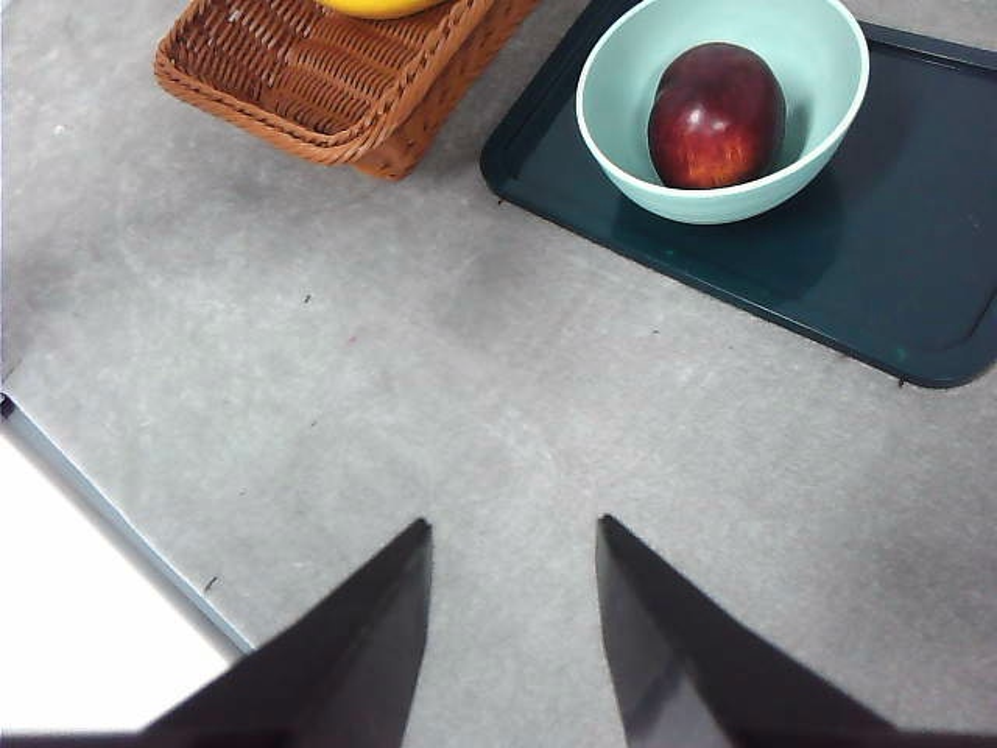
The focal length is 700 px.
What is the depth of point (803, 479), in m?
0.287
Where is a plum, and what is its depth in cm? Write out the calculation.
Position in the image: (717, 116)
Endpoints: (650, 116), (782, 116)
Size in pixels = 782 − 650 = 132 px
True size ≈ 5.6 cm
Depth = focal length × true size ÷ size in pixels = 700 × 5.6 ÷ 132 = 29.7 cm
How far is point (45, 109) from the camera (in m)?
0.552
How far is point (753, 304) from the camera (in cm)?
31.4
